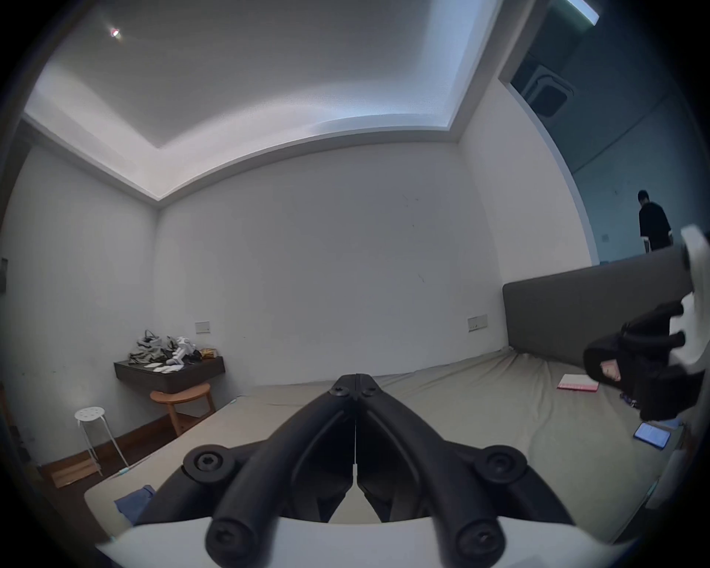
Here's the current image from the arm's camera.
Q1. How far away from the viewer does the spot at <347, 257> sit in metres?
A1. 1.47

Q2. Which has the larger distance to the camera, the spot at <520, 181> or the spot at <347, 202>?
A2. spot at <347, 202>

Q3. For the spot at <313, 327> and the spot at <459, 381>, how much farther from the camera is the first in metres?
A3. 0.41

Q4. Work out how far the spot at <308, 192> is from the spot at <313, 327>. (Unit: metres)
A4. 1.04

